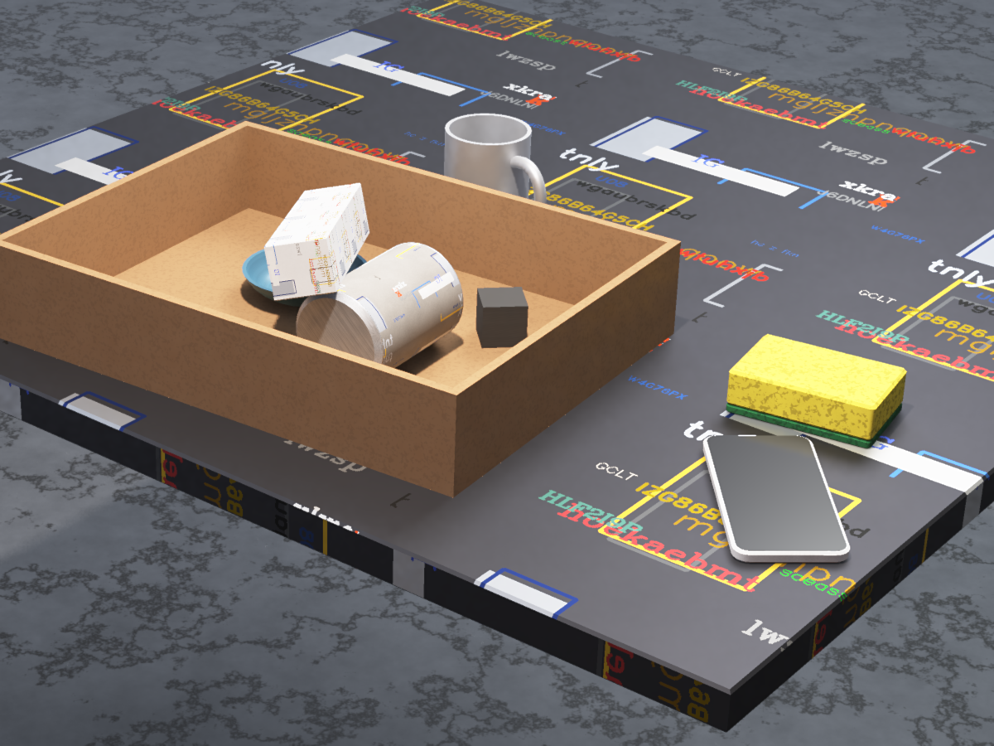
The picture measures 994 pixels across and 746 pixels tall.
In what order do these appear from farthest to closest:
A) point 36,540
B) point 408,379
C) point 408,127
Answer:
point 36,540 → point 408,127 → point 408,379

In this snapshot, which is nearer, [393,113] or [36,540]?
[393,113]

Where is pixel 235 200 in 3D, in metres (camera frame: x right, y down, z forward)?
(-0.212, -0.140, 1.906)

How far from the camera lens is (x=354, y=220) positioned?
5.637 feet

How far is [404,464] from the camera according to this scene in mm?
1534

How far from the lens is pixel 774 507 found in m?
1.509

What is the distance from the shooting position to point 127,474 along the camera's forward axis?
9.786 ft

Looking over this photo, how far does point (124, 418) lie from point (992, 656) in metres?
1.389

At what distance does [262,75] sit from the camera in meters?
2.216

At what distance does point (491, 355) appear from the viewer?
1.701 m

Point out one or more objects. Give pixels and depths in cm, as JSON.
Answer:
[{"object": "block", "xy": [501, 317], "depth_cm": 170.1}, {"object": "box", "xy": [317, 242], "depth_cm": 159.7}]

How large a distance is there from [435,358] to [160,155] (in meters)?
0.452

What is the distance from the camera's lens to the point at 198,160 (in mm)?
1849

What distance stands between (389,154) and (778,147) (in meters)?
0.348

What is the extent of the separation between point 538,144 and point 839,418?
57.0cm

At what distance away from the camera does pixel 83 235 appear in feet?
5.748

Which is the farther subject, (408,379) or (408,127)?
(408,127)

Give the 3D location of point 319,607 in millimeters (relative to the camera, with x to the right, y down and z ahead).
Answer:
(-206, 272, 2723)
